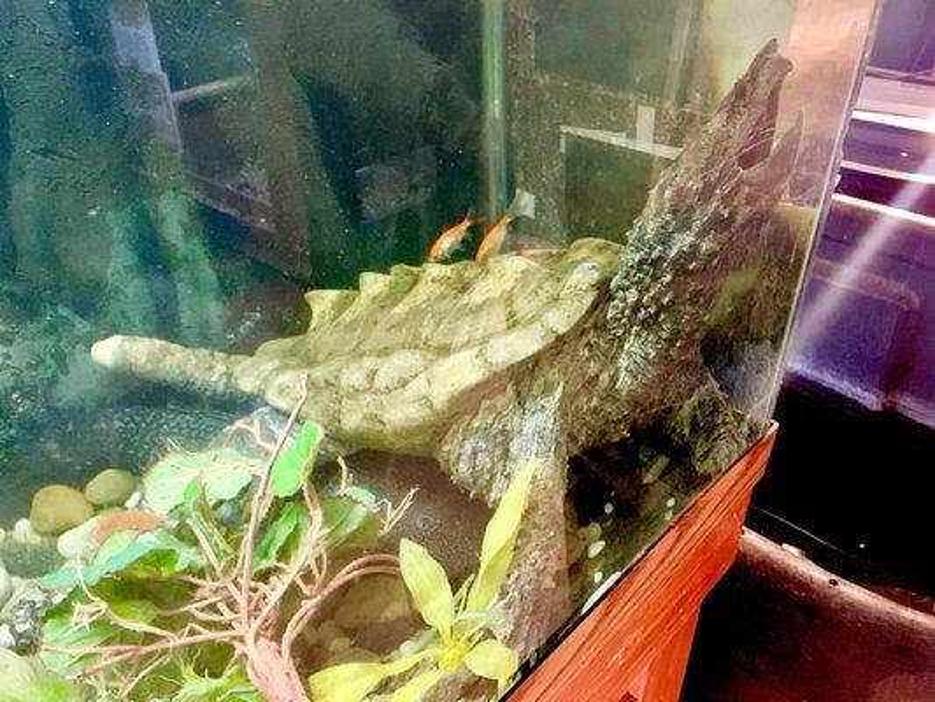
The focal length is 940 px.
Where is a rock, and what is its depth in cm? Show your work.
Location: (372, 602)
Opposite edges: (335, 615), (407, 592)
Apparent span = sqrt((407 - 335)**2 + (615 - 592)**2) = 76 px
Real span ~ 6.0 cm
Depth = focal length * real span / apparent span = 940 * 6.0 / 76 = 74.2 cm
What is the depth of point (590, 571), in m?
0.835
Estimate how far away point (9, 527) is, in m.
0.931
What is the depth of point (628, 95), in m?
0.966
